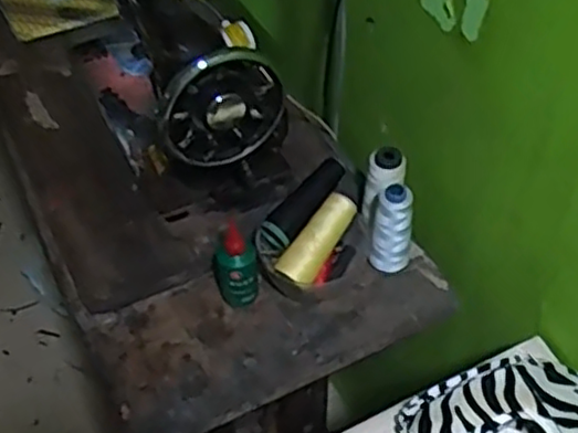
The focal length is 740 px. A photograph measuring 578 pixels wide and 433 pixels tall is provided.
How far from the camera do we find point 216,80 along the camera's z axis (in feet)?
2.50

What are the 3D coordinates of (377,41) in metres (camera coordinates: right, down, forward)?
(0.108, -0.213, 0.916)

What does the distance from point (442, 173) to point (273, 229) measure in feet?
0.76

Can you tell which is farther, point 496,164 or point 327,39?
point 327,39

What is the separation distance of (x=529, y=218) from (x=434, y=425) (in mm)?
235

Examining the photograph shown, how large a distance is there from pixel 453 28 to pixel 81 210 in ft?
1.63

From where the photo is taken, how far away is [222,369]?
790mm

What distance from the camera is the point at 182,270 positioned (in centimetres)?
85.0

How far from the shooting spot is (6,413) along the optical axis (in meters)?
1.65

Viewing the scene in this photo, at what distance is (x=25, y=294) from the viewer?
5.974ft

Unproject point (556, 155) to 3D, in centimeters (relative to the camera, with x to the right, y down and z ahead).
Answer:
(24.4, -5.6, 67.5)

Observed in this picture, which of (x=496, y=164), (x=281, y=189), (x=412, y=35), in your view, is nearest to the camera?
(x=496, y=164)

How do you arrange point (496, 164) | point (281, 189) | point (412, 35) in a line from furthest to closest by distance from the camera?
point (281, 189) > point (412, 35) > point (496, 164)

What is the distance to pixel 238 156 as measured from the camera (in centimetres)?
85.2

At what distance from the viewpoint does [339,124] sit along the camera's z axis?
1.03 metres

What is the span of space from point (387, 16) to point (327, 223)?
0.26 meters

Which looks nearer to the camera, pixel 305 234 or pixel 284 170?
pixel 305 234

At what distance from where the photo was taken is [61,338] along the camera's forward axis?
1761 millimetres

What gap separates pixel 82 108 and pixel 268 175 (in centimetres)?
32.0

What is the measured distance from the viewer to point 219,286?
0.82 m

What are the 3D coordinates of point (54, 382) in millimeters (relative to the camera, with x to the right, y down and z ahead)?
(-540, 384, 1715)

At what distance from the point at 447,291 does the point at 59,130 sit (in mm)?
574
